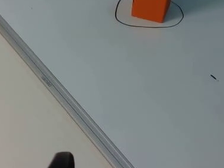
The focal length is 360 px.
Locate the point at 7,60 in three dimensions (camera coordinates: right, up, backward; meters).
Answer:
(-0.152, 0.035, -0.521)

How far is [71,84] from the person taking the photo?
49.0cm

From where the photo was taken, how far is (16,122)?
45.4 centimetres

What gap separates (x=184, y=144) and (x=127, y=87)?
10.6 centimetres

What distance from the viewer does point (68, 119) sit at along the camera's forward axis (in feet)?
1.501

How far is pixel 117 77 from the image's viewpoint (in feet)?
1.637

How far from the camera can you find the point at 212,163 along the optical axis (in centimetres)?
42.2

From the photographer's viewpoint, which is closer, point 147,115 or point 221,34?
point 147,115

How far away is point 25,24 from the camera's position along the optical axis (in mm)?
565

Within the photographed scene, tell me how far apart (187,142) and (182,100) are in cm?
6.1

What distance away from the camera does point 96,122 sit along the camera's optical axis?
1.489 ft

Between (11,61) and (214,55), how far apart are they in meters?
0.293

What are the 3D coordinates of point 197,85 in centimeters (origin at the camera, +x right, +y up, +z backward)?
(11.3, -0.3, -49.1)

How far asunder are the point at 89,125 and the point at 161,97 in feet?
0.339

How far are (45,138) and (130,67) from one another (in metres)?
0.156

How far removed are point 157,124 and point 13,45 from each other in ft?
0.808

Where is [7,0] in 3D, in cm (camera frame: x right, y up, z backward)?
(-17.5, 14.1, -60.3)

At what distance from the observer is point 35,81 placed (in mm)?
497

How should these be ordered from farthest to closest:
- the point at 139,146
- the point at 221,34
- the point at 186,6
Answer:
the point at 186,6, the point at 221,34, the point at 139,146

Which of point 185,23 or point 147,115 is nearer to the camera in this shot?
point 147,115

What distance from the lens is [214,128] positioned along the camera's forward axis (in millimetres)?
451

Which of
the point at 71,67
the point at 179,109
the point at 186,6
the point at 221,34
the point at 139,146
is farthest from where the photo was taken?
the point at 186,6

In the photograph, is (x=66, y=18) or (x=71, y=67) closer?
(x=71, y=67)
